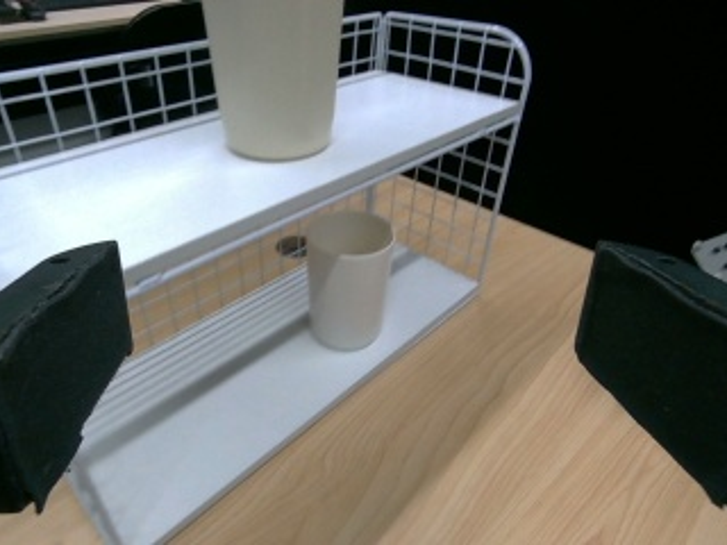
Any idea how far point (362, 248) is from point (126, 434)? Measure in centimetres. Around 23.6 cm
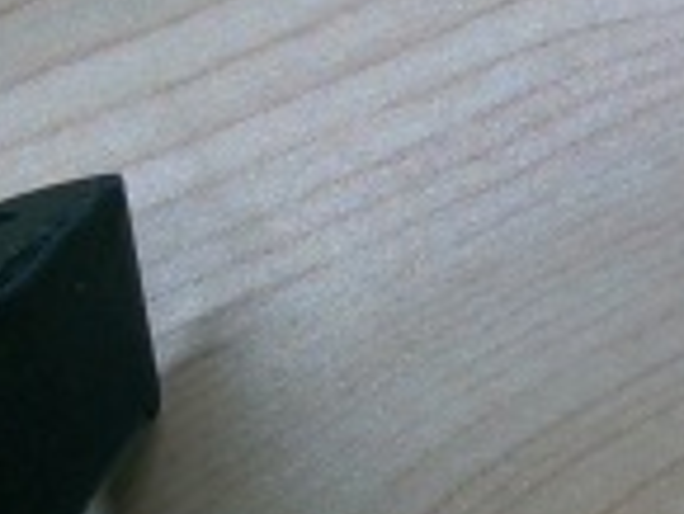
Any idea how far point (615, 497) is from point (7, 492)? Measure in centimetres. Around 5.1 cm
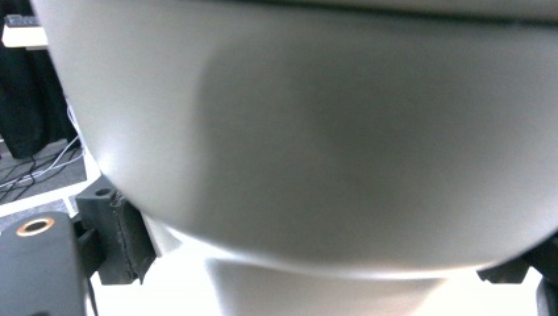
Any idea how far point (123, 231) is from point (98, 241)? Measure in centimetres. Around 0.8 cm
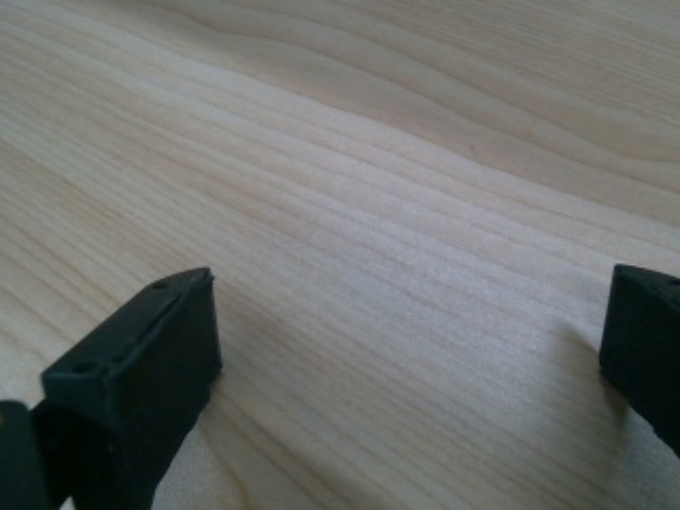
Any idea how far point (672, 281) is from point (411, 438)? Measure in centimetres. Around 5.7 cm
